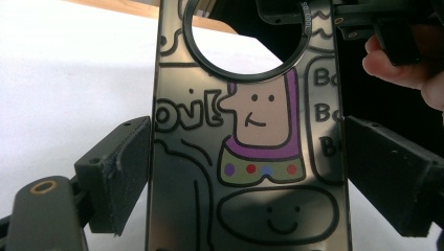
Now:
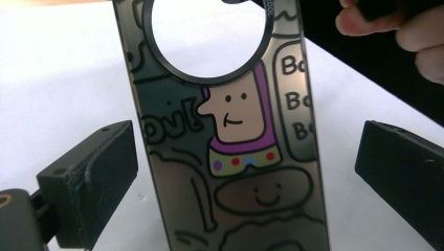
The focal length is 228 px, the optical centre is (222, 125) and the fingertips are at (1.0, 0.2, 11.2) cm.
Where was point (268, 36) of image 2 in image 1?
[339, 33]
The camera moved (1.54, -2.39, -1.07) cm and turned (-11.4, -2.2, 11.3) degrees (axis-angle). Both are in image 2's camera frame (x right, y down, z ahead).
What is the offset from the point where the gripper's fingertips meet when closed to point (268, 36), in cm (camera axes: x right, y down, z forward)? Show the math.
In image 1: (339, 33)
Lens distortion: small
Corrected for the turn = (339, 33) rotated by (11.4, 2.2, -11.3) degrees = (337, -54)
Disparity in y = -54 − 36 = -90 px
Pixels from centre = -54 − 125 = -179 px
Depth = (focal length × move down − pixels from centre × move ahead) / disparity = (228 × (-2.39) − (-179) × (-1.07)) / (-90) = (-544.92 − 191.53) / (-90) = -736.45 / (-90) = 8.2 cm
Right of the camera = (x − centre x) × depth / focal length = (268 − 222) × 8.2 / 228 = 1.7 cm
Down from the camera = (y − centre y) × depth / focal length = (36 − 125) × 8.2 / 228 = -3.2 cm
From the fingertips = (right, down, depth) − fingertips = (1.7, -3.2, 8.2) − (1.0, 0.2, 11.2) = (0.7, -3.4, -3.0) cm
Between the fingers? no
